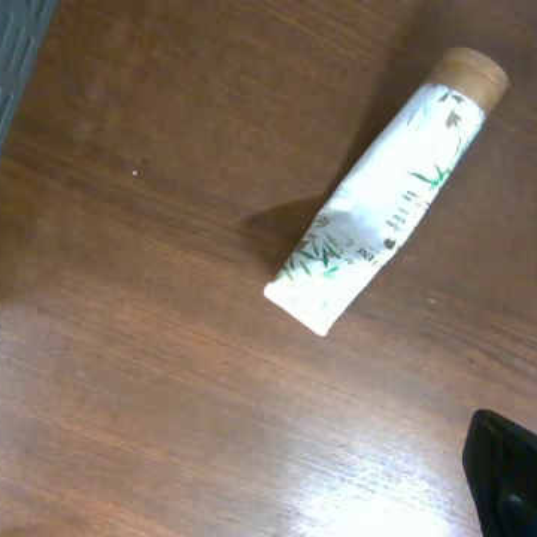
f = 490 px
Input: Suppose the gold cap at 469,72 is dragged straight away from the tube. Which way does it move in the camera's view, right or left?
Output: Right.
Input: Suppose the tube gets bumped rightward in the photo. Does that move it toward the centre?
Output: No.
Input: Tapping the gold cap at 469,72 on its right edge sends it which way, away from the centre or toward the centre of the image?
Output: Toward the centre.
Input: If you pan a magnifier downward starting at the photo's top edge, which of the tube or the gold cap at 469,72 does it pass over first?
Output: The gold cap.
